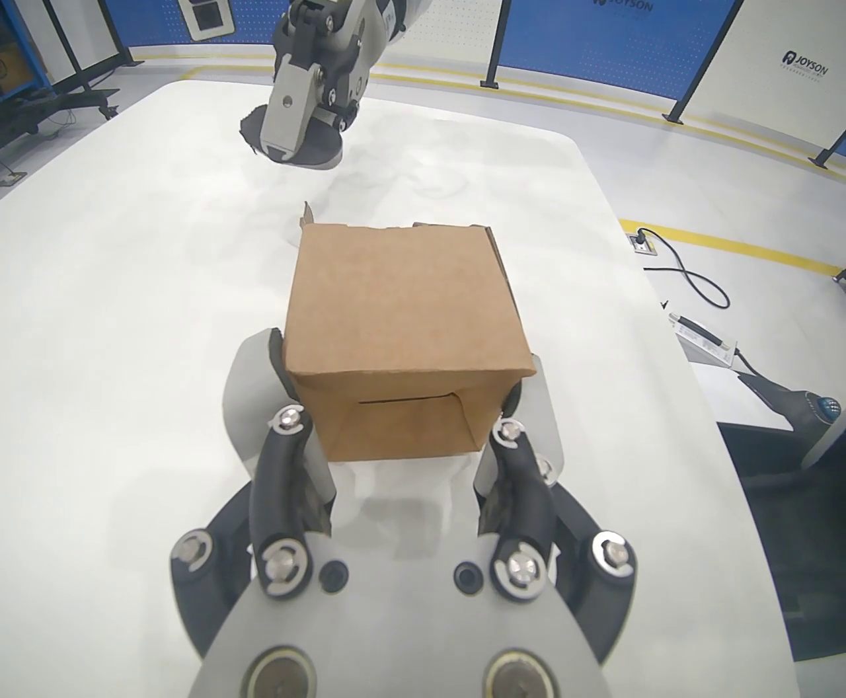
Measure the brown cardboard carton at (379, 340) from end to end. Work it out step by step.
Real span ≈ 8.0 cm
Edge pixels: (286, 329), (531, 358)
Apparent span = √((531 - 286)² + (358 - 329)²) = 247 px
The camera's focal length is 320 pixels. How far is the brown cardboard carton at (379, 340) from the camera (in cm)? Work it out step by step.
Depth = focal length × real span / apparent span = 320 × 8.0 / 247 = 10.4 cm
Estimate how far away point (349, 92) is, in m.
0.204
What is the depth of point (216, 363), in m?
0.183
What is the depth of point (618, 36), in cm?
201.8
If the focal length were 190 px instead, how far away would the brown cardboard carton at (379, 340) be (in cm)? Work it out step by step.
Depth = focal length × real span / apparent span = 190 × 8.0 / 247 = 6.2 cm
